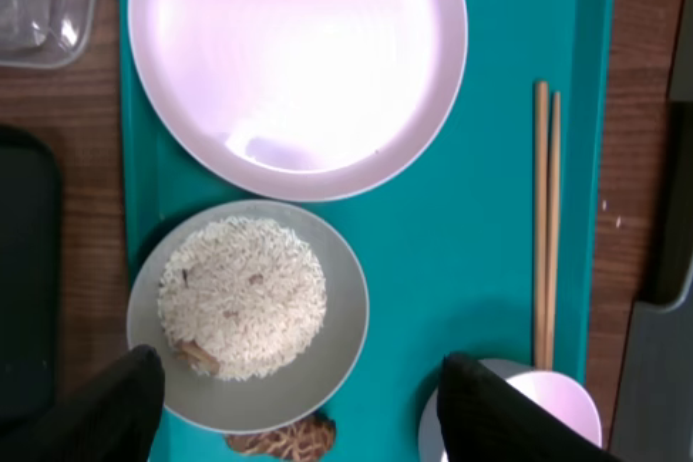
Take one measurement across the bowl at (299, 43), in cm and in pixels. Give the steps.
True span ≈ 17.9 cm
Opposite edges: (140, 76), (461, 76)
Span in pixels = 461 - 140 = 321 px
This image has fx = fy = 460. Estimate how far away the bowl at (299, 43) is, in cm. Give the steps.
Depth = focal length · true span / span in pixels = 460 · 17.9 / 321 = 25.7 cm
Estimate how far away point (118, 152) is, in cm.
25.2
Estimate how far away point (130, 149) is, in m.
0.237
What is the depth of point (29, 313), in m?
0.247
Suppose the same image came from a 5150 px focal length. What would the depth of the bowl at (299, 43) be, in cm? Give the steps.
Depth = focal length · true span / span in pixels = 5150 · 17.9 / 321 = 287.2 cm
